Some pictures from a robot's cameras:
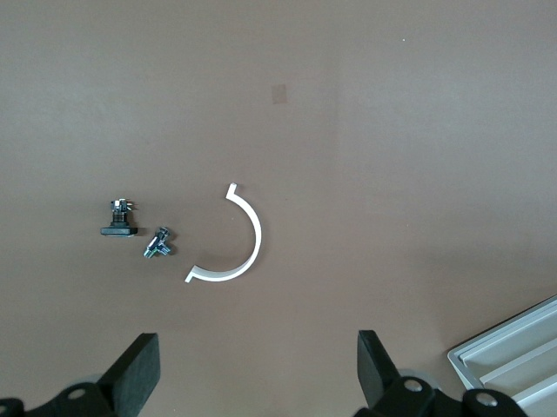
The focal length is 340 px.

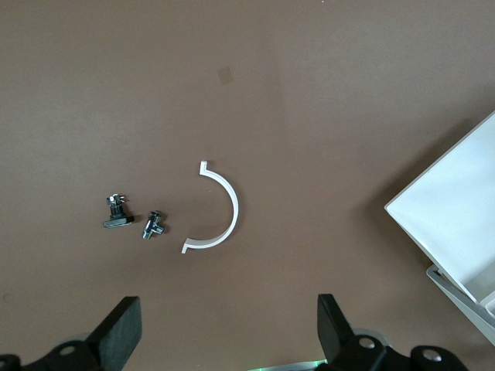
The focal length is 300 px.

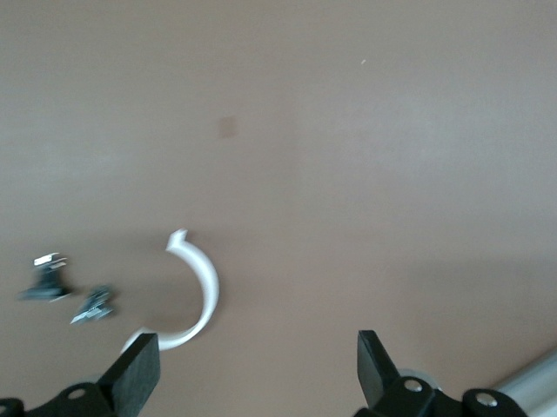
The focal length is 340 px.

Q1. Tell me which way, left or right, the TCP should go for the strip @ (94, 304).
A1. Left.

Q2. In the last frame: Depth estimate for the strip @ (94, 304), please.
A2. 19.5 in.

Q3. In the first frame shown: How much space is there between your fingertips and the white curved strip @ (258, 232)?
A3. 16.6 in.

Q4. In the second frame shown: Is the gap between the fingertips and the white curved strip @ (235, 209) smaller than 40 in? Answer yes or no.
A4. Yes.

